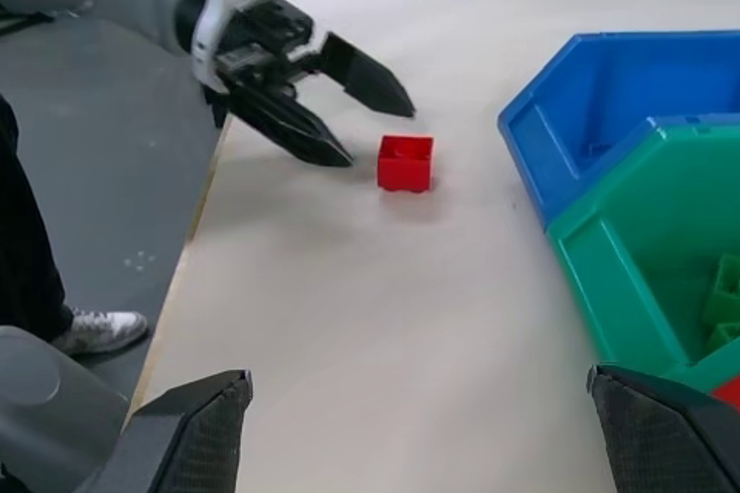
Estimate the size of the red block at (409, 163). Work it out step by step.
True span ≈ 3.1 cm
Edge pixels: (378, 162), (430, 165)
Span in pixels = √((430 - 378)² + (165 - 162)²) = 52 px
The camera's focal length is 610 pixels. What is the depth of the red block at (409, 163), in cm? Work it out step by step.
Depth = focal length × true span / span in pixels = 610 × 3.1 / 52 = 36.4 cm
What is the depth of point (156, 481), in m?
0.065
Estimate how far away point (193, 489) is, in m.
0.073
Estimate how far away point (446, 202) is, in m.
0.368
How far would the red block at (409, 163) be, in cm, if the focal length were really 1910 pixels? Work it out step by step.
Depth = focal length × true span / span in pixels = 1910 × 3.1 / 52 = 113.9 cm
